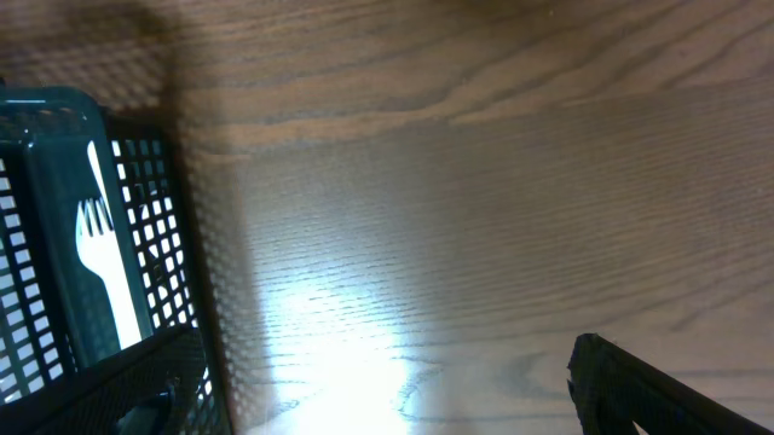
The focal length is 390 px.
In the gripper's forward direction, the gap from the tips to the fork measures 167mm.
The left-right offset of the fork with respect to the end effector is 201mm to the left.
